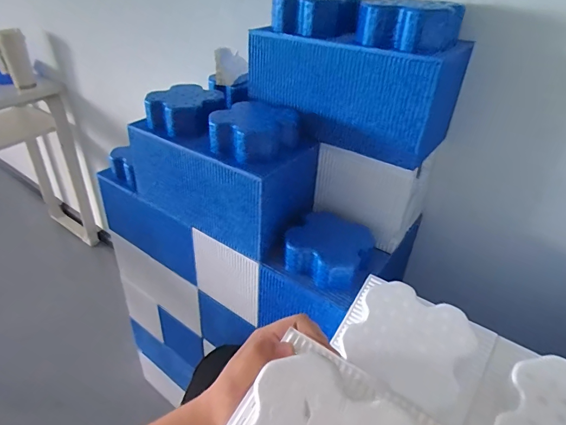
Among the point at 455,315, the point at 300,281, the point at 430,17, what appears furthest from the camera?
the point at 300,281

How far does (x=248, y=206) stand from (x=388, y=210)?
0.715 ft

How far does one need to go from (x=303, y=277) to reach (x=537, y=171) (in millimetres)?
412

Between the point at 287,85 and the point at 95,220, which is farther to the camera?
the point at 95,220

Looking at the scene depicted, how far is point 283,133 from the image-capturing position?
21.44 inches

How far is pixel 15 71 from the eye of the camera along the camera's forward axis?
128.9cm

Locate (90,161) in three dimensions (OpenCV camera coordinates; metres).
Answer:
(-0.822, -0.217, 1.556)

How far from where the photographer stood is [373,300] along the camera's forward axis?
0.440 m

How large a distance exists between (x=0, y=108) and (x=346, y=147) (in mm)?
1328

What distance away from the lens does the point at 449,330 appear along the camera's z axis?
1.340ft

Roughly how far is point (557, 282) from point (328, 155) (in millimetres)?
428

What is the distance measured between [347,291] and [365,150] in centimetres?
20.6

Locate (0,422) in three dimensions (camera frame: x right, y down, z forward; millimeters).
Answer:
(-984, 730, 1279)

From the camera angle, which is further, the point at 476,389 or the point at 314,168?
the point at 314,168

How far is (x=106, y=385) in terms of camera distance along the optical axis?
147.6cm

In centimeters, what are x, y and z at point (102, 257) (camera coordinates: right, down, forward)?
(-85.5, 21.1, 174.8)

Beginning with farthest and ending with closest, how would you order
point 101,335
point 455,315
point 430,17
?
point 101,335
point 430,17
point 455,315

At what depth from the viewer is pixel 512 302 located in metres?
0.715

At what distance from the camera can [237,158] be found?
54.9 centimetres

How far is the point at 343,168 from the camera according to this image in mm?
621

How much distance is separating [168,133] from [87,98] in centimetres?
101.1

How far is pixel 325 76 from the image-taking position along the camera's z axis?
21.77 inches

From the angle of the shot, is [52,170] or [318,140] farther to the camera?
[52,170]
